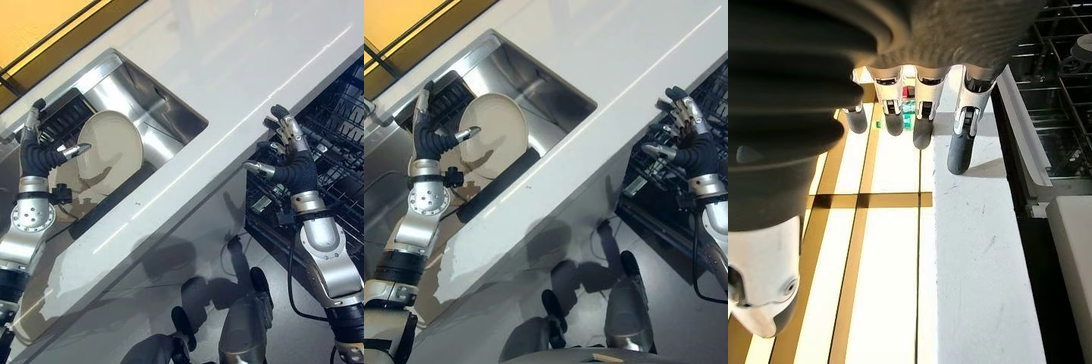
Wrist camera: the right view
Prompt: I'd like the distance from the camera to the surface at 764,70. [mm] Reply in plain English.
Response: The surface at 764,70 sits 45 mm from the camera.

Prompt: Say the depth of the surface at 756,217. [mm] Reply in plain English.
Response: From the viewpoint of this photo, the surface at 756,217 is 56 mm away.

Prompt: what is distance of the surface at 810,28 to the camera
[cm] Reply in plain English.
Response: In this image, the depth of the surface at 810,28 is roughly 4.6 cm.

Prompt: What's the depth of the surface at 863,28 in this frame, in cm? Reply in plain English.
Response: The camera sees the surface at 863,28 at a depth of 5.3 cm.

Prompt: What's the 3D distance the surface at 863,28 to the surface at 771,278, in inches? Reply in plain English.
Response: The straight-line distance between the surface at 863,28 and the surface at 771,278 is 2.7 in.

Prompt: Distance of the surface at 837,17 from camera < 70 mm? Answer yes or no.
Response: yes

